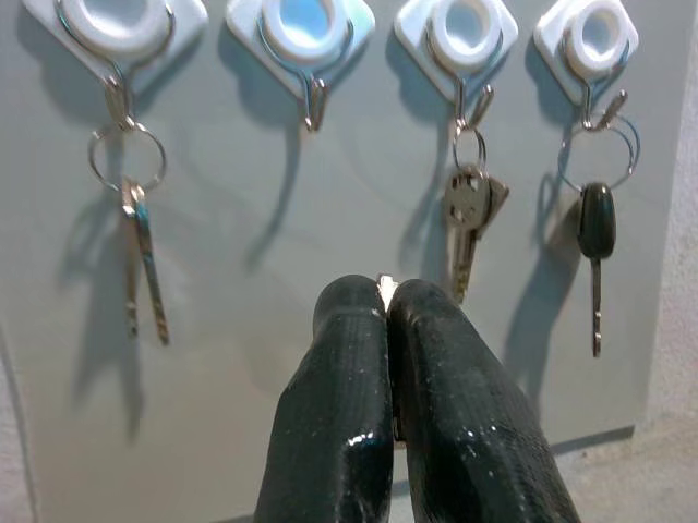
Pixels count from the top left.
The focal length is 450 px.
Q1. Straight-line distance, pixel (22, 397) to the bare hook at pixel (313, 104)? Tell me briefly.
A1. Estimated: 5.5 in.

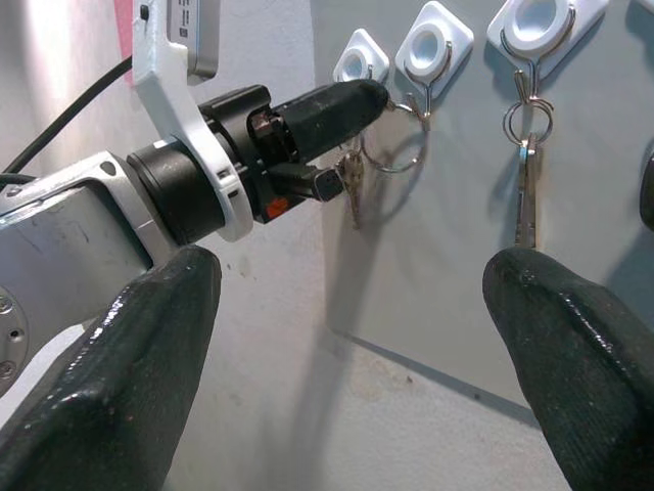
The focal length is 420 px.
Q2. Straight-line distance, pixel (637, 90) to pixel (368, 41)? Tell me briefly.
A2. Estimated: 5.9 in.

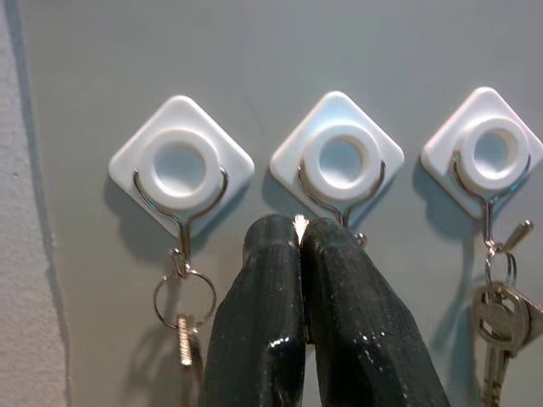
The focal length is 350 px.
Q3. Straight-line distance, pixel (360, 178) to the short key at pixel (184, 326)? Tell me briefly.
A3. Estimated: 3.2 in.

